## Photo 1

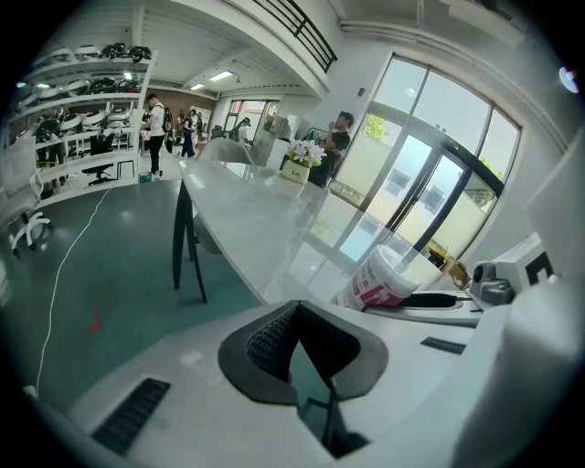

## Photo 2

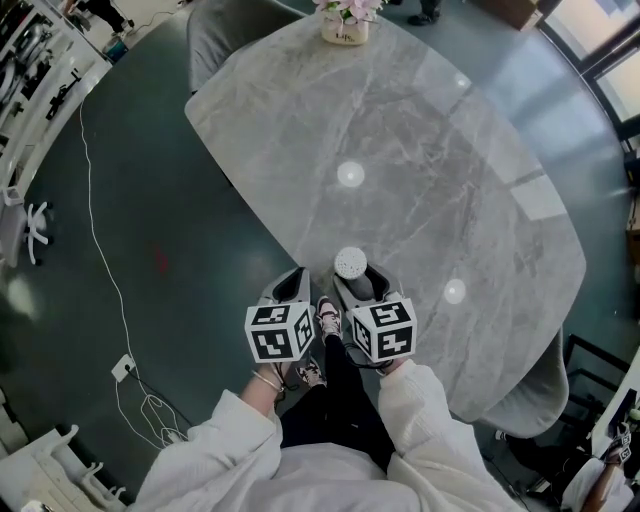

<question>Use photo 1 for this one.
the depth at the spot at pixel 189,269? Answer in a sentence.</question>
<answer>From where the picture was taken, the spot at pixel 189,269 is about 0.78 meters away.</answer>
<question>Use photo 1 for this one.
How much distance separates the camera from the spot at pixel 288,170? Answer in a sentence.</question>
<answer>The spot at pixel 288,170 is at a depth of 0.57 meters.</answer>
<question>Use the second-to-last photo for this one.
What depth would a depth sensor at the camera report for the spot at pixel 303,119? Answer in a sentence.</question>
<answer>The z-distance from the camera to the spot at pixel 303,119 is 2.69 meters.</answer>
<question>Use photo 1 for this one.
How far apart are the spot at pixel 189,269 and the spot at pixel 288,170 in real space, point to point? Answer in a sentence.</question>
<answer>Taking depth into account, the spot at pixel 189,269 and the spot at pixel 288,170 are 0.88 meters apart.</answer>
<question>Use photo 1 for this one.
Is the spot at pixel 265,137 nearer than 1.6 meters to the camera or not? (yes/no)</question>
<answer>no</answer>
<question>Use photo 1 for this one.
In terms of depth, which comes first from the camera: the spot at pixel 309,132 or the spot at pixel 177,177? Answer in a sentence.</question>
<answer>Comparing the spot at pixel 309,132 with the spot at pixel 177,177, the nearer to the camera is the spot at pixel 177,177.</answer>
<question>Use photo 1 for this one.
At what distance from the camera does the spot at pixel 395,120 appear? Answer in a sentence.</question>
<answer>Along the camera's viewing axis, the spot at pixel 395,120 is 2.02 meters out.</answer>
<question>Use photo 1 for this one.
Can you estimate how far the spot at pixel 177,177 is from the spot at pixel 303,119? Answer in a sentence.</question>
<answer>The segment joining the spot at pixel 303,119 and the spot at pixel 177,177 has a length of 2.89 meters.</answer>
